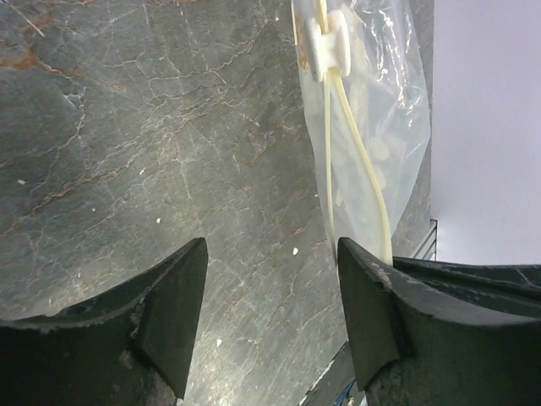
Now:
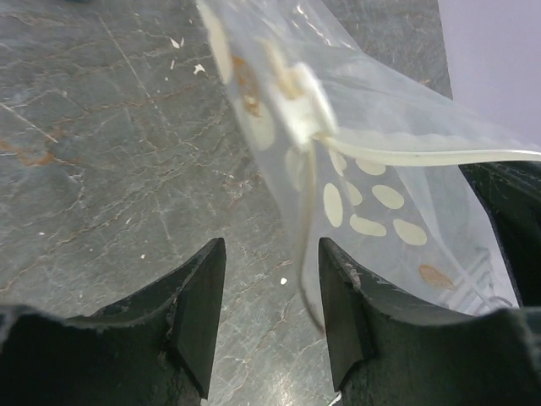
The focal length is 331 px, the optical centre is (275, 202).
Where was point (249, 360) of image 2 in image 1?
[260, 340]
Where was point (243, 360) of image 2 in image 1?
[254, 341]
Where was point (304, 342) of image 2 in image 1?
[307, 316]
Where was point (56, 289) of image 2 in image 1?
[44, 267]
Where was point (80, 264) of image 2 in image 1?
[79, 230]
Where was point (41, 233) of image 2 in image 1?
[21, 182]
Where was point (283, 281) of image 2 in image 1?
[295, 251]
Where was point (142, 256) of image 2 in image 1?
[157, 220]
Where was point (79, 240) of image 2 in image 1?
[77, 195]
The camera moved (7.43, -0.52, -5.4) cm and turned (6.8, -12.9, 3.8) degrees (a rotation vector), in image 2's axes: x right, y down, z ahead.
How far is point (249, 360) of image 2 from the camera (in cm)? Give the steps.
Match in image 1: (260, 340)
Lens distortion: small
Without the rotation = (260, 340) rotated by (-6.8, 12.9, -3.8) degrees = (348, 390)
Shift in x = 348 − 249 = 99 px
Pixels from centre = 348 − 275 = 73 px
Depth = (focal length × move right − pixels from centre × move ahead) ÷ shift = (331 × 7.43 − 73 × (-5.4)) ÷ 99 = (2459.33 − (-394.2)) ÷ 99 = 2853.53 ÷ 99 = 28.8 cm
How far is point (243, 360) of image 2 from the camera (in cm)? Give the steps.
Match in image 1: (254, 341)
Lens distortion: small
Without the rotation = (254, 341) rotated by (-6.8, 12.9, -3.8) degrees = (342, 391)
Shift in x = 342 − 243 = 99 px
Pixels from centre = 342 − 275 = 67 px
Depth = (focal length × move right − pixels from centre × move ahead) ÷ shift = (331 × 7.43 − 67 × (-5.4)) ÷ 99 = (2459.33 − (-361.8)) ÷ 99 = 2821.13 ÷ 99 = 28.5 cm
